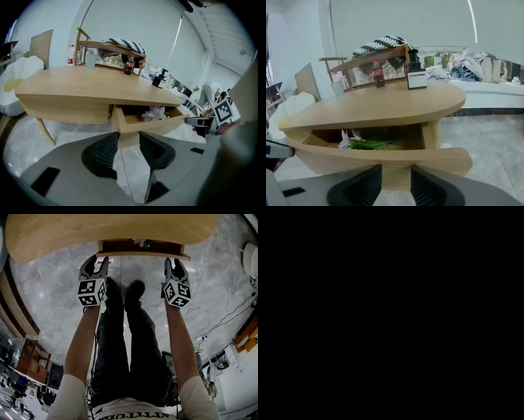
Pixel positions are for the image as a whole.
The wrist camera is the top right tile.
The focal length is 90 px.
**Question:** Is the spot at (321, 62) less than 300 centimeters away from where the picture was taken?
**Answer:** yes

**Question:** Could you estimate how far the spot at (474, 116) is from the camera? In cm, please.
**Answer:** 83.9 centimeters

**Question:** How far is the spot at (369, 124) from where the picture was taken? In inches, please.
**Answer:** 6.2 inches

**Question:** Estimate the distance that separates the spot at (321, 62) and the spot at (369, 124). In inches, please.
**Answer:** 54.6 inches

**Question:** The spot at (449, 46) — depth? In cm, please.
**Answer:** 87.4 centimeters

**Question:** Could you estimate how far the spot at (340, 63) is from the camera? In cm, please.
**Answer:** 118.5 centimeters

